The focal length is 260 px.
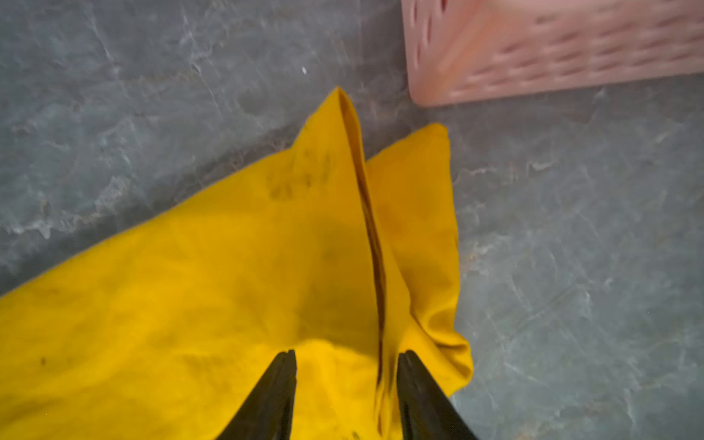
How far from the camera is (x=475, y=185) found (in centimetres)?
13.2

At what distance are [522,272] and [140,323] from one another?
0.629 feet

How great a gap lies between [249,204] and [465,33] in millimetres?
102

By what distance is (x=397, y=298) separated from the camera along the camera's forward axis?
0.373 feet

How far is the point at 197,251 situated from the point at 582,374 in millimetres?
210

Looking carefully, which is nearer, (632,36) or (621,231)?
(632,36)

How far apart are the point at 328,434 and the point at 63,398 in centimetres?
12.7

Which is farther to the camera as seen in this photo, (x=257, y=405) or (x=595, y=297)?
(x=595, y=297)

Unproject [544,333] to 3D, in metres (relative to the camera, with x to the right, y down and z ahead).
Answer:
(0.103, 0.057, 0.140)

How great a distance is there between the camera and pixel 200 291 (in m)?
0.12

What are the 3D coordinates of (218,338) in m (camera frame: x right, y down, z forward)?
(-0.065, 0.054, 0.124)

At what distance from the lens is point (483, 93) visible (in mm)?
114

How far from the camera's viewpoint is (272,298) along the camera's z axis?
124 mm

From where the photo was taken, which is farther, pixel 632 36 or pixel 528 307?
pixel 528 307

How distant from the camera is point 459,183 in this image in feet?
0.43

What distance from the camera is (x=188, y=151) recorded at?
12.5 centimetres

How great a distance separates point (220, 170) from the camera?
0.13 meters

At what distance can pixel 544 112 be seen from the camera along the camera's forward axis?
13.0cm

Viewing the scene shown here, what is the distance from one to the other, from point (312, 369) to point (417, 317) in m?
0.06

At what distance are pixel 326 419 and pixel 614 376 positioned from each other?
0.16m

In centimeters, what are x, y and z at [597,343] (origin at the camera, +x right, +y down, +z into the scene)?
(13.3, 6.2, 14.2)
